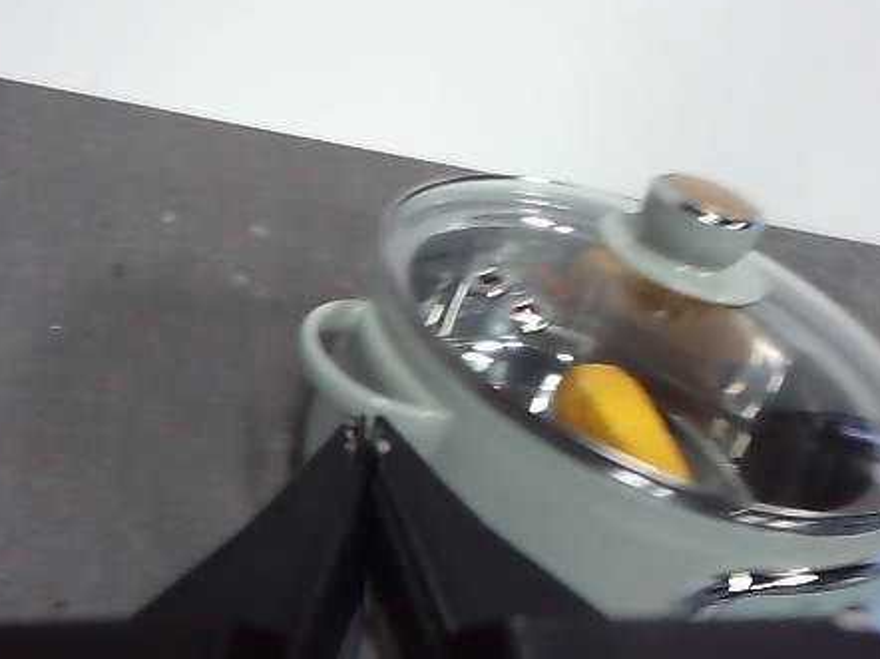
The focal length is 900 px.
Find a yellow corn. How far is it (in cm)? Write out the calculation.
Position in the image: (622, 419)
Opposite edges: (561, 384), (674, 437)
Span in pixels = √((674 - 561)² + (437 - 384)²) = 125 px
True span ≈ 5.7 cm
Distance from the camera = focal length × true span / span in pixels = 900 × 5.7 / 125 = 41.0 cm
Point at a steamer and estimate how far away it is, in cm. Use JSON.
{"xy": [512, 482], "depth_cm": 29.8}
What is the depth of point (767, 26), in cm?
85.7
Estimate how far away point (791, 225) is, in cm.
99.8
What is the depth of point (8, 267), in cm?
53.0
